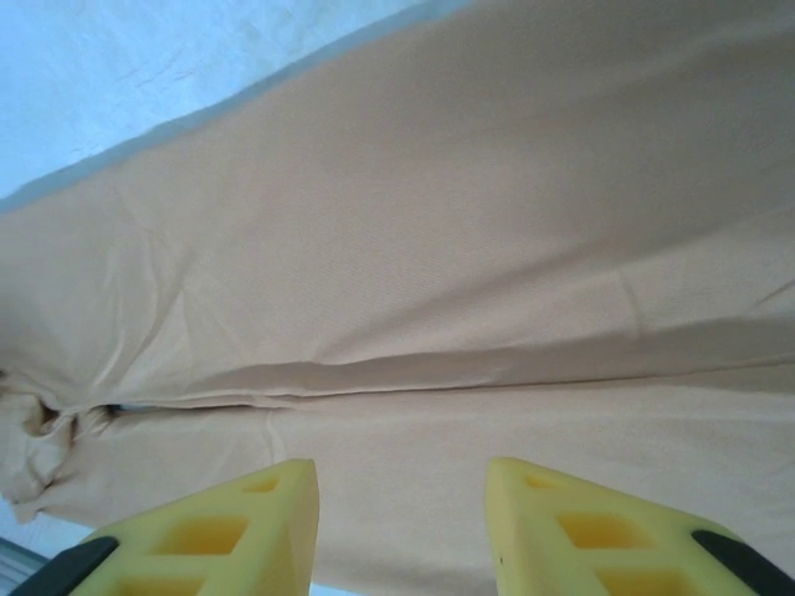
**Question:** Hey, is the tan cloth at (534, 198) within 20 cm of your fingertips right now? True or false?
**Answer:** True.

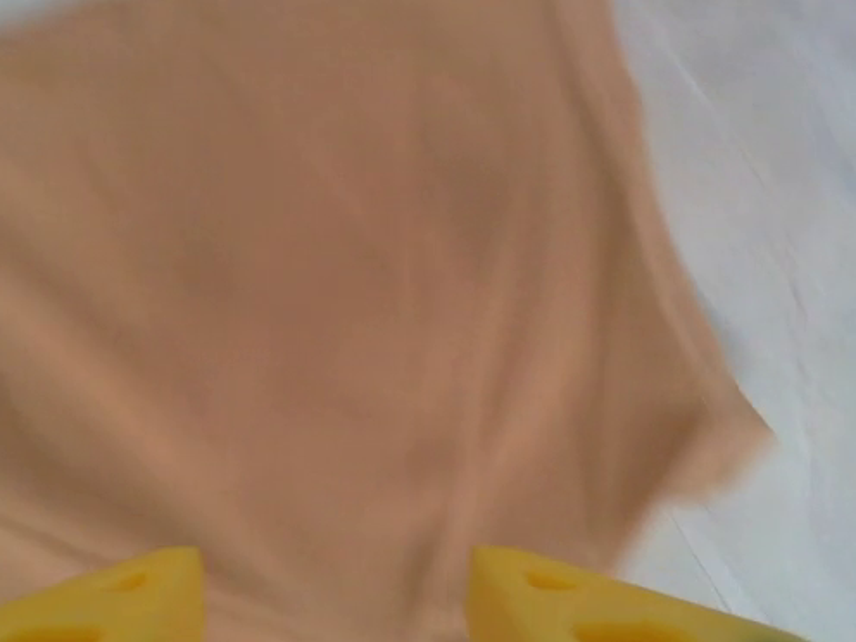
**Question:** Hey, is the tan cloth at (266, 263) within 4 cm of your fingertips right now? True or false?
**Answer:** False.

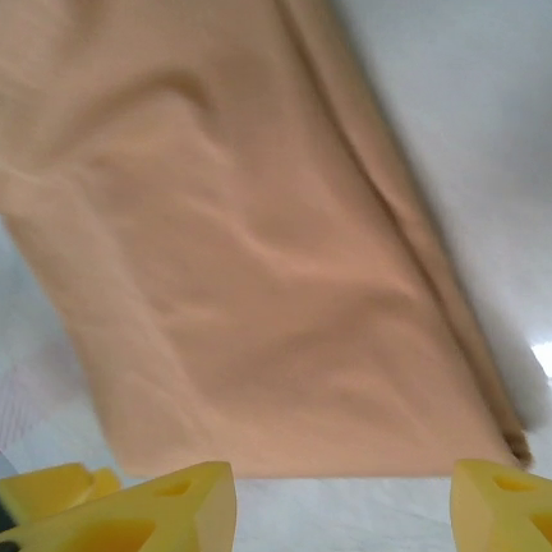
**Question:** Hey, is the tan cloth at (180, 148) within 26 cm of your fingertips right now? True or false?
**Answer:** True.

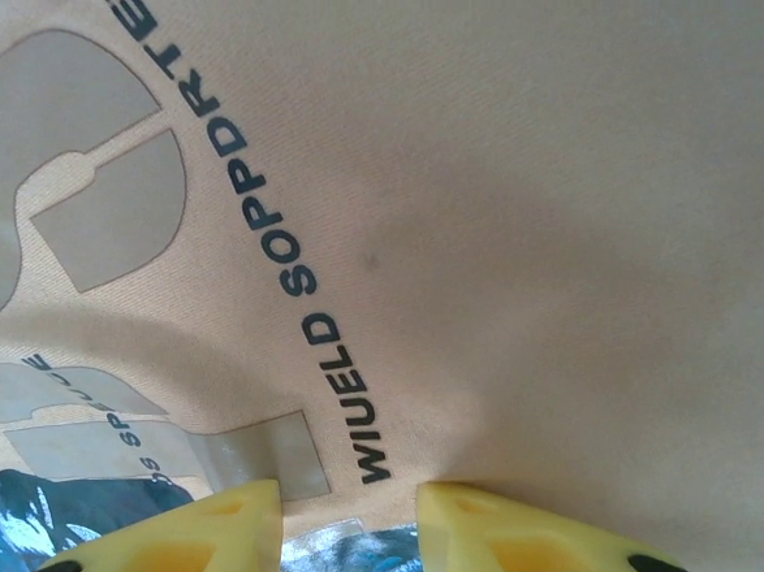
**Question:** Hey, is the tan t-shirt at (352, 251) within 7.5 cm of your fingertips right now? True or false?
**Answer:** True.

